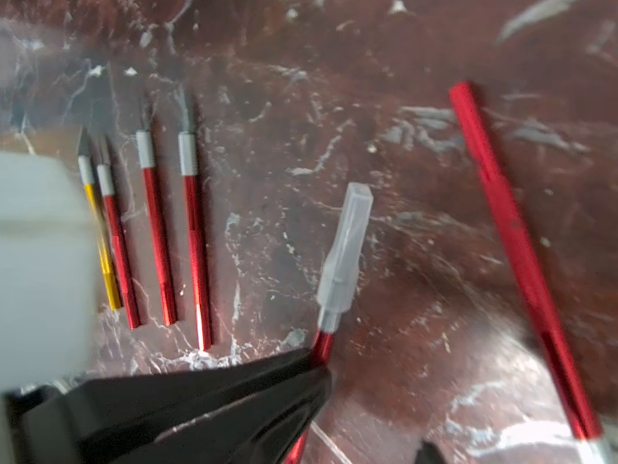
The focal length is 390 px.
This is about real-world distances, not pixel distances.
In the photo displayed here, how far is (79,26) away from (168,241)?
166 mm

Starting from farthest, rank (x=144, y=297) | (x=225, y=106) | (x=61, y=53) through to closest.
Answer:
(x=61, y=53), (x=144, y=297), (x=225, y=106)

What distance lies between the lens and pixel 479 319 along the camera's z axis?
4.80 inches

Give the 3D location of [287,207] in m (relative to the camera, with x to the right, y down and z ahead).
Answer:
(-0.009, -0.010, 0.175)

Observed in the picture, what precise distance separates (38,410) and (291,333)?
0.10 m

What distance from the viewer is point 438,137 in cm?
12.2

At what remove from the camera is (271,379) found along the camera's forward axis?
14.2 cm

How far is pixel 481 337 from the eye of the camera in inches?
4.80

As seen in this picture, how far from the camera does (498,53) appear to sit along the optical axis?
0.11 m

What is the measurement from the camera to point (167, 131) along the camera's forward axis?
23.5cm

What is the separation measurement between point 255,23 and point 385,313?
4.90 inches

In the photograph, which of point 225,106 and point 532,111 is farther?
point 225,106

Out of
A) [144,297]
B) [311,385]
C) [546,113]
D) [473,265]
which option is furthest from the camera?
[144,297]

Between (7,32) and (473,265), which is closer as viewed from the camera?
(473,265)

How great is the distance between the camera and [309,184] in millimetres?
164

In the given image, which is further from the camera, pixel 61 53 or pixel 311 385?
pixel 61 53

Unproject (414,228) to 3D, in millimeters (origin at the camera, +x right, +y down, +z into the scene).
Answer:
(36, -1, 133)

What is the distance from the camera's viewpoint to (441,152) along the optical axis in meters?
0.12

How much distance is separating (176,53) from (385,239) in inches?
5.97

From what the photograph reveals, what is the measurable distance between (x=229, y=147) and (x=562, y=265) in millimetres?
150

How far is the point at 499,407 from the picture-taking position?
0.12 m

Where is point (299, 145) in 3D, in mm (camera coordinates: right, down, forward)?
(-3, -33, 164)

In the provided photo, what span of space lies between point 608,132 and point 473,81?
0.122 ft
